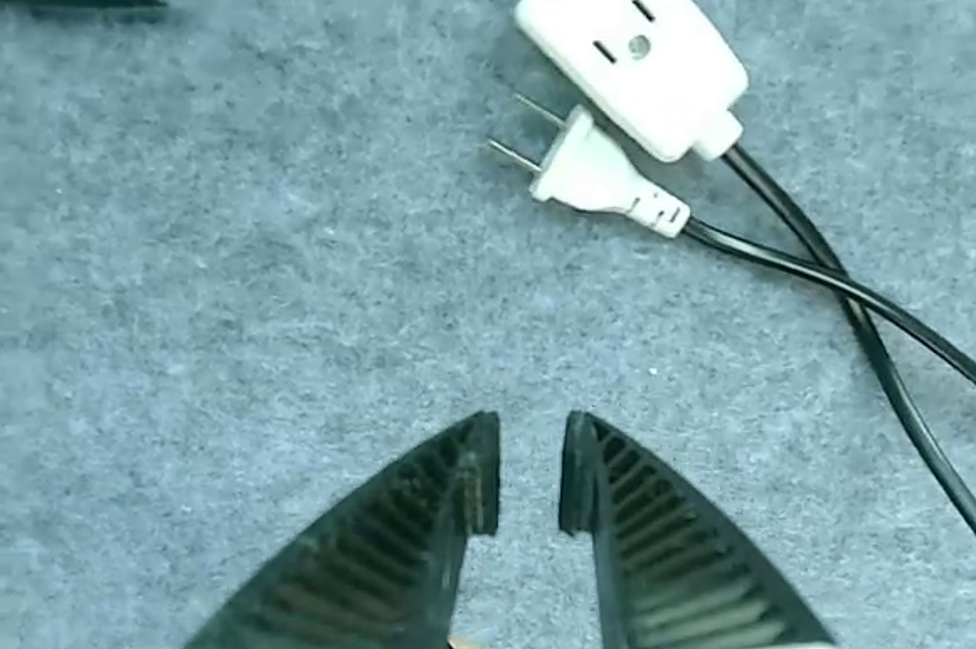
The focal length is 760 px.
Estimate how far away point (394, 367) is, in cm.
20.8
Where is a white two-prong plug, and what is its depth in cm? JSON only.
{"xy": [584, 172], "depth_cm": 18.2}
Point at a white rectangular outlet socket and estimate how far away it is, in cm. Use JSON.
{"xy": [608, 14], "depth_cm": 16.3}
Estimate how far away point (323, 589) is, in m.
0.086
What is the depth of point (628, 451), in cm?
12.1
